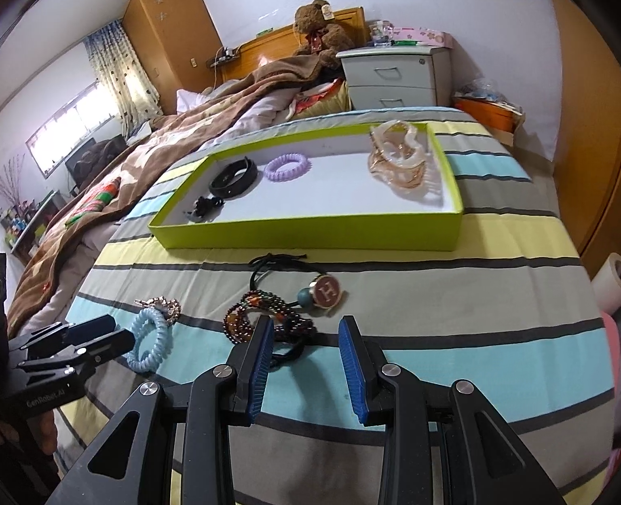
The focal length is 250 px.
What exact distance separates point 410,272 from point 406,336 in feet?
0.139

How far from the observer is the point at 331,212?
200 mm

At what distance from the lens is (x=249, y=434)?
0.103 metres

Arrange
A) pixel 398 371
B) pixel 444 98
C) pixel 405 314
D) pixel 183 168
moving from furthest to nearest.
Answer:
1. pixel 444 98
2. pixel 183 168
3. pixel 405 314
4. pixel 398 371

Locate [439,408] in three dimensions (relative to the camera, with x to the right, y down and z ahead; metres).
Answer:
(0.042, 0.049, 0.060)

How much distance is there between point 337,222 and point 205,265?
0.121m

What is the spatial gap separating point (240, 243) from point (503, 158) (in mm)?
286

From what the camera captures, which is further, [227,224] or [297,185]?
[297,185]

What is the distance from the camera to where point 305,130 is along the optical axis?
35.4 cm

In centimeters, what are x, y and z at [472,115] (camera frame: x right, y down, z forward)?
(72.2, -61.6, 81.2)

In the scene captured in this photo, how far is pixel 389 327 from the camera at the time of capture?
127 millimetres

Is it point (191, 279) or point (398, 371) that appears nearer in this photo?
point (398, 371)

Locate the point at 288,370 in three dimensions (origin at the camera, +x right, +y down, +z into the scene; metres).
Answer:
(-0.012, 0.064, 0.125)

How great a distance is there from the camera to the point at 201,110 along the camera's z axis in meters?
1.199

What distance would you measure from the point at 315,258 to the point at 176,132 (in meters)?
1.399

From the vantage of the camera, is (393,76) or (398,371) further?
(393,76)

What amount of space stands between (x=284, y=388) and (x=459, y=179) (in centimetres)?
21.8

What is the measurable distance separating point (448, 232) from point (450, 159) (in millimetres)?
133

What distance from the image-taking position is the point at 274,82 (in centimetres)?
79.3

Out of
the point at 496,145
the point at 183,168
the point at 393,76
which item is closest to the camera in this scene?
the point at 496,145

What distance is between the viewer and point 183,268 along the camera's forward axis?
20.8cm

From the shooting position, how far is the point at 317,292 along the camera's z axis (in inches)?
5.54

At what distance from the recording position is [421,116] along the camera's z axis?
30.3cm
